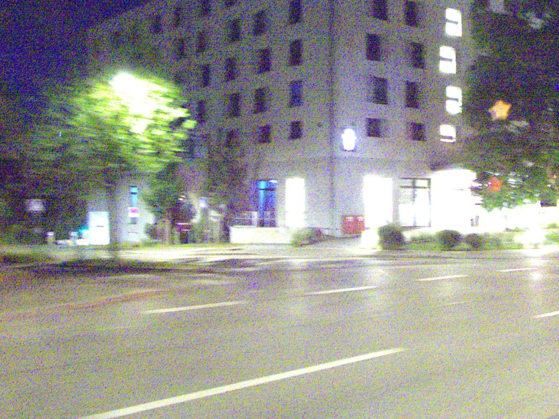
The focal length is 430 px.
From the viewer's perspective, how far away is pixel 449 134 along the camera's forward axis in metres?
32.0

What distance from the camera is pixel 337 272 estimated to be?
10.6m

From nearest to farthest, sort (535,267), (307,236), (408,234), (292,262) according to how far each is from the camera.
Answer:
(535,267) → (292,262) → (408,234) → (307,236)

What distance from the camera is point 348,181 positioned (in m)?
28.6

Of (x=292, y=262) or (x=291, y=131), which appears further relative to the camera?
(x=291, y=131)

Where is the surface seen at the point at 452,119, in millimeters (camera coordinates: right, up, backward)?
(13154, 6527, -31913)

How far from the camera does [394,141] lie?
29904 mm

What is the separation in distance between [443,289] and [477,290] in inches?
23.8

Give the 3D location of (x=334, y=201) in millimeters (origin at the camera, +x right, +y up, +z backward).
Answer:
(3692, 519, -28457)

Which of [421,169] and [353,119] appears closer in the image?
[353,119]

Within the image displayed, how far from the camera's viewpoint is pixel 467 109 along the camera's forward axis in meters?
17.8

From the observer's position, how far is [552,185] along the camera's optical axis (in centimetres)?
1768

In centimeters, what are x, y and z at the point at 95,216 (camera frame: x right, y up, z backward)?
(-1979, -71, -4752)

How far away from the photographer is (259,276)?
10.6 metres

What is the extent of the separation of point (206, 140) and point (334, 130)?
902 centimetres

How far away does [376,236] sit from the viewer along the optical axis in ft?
69.2

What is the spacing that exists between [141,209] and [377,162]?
23208mm

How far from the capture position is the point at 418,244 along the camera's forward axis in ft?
67.0

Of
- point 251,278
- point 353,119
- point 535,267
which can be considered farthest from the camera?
point 353,119

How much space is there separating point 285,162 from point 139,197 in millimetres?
17424

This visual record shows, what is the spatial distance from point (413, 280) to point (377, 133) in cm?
2188

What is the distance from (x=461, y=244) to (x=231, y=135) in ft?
53.4

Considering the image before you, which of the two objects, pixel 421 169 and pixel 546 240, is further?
pixel 421 169
